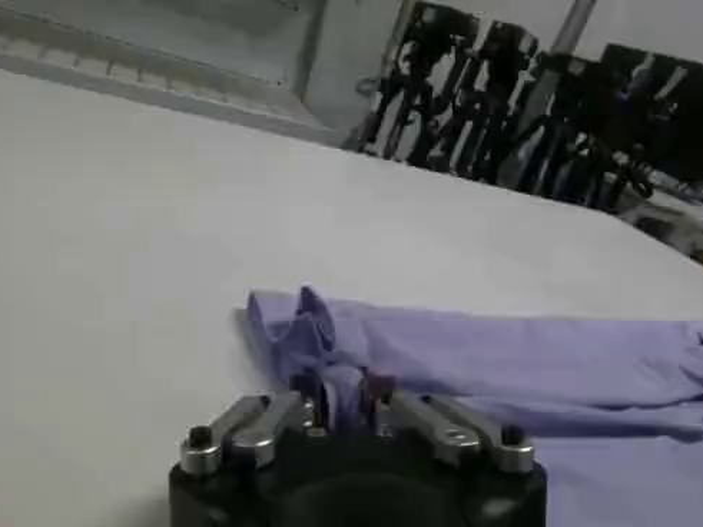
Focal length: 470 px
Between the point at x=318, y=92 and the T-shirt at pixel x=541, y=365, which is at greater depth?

The point at x=318, y=92.

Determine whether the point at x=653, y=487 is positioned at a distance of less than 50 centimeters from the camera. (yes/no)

Yes.

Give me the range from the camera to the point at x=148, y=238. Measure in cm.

30.7 centimeters.

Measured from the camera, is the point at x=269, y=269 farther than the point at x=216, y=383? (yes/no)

Yes.

